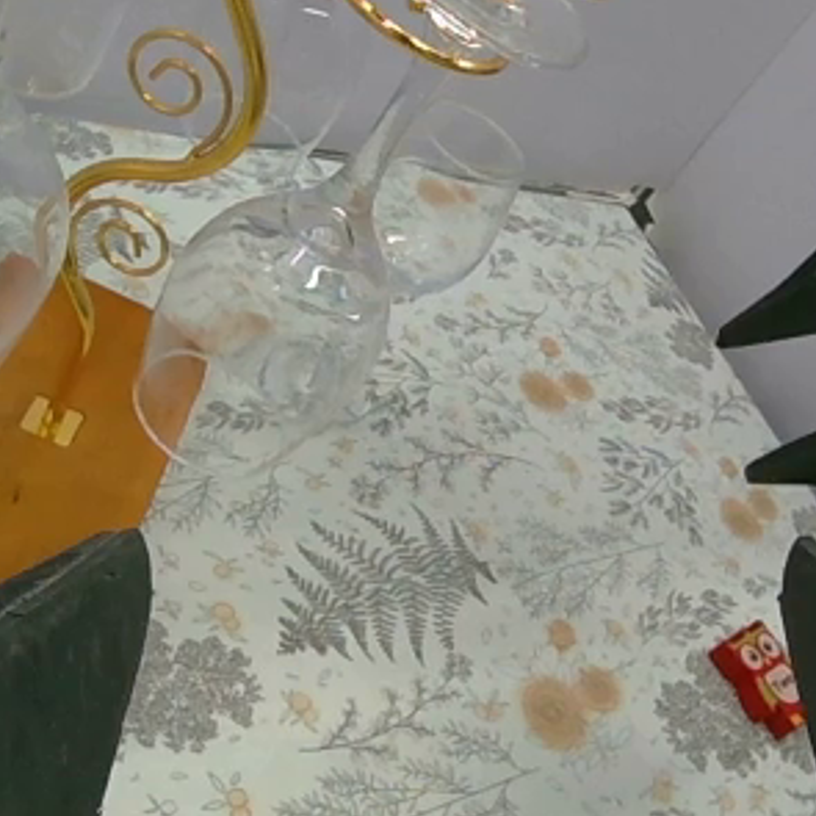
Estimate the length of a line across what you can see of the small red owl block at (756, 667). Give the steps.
Real span ≈ 7.0 cm
Edges: (734, 633), (796, 729)
Apparent span = sqrt((796 - 734)^2 + (729 - 633)^2) = 114 px
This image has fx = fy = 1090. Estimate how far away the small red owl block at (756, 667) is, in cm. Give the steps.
Depth = focal length * real span / apparent span = 1090 * 7.0 / 114 = 66.9 cm
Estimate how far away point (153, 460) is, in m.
0.553
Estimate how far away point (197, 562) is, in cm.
55.3
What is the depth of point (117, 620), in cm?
13.8
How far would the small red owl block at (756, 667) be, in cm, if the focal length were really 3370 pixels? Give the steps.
Depth = focal length * real span / apparent span = 3370 * 7.0 / 114 = 206.9 cm
